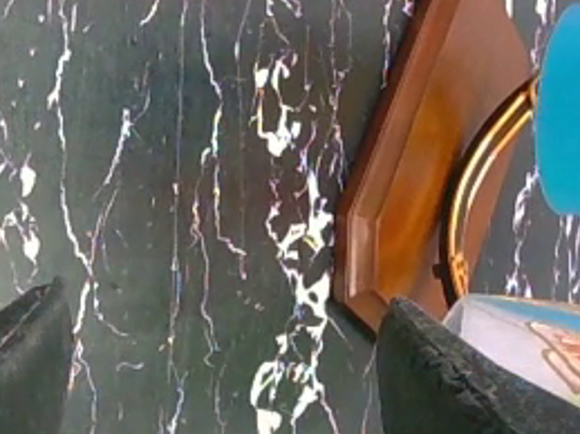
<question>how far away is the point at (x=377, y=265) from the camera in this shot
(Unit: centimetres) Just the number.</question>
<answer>43.2</answer>
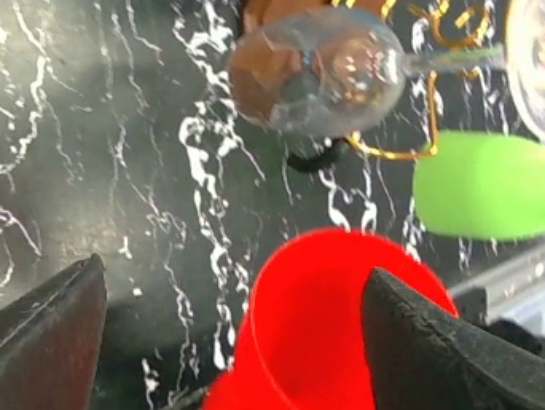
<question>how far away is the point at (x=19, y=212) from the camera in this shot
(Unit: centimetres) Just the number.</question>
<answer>38.6</answer>
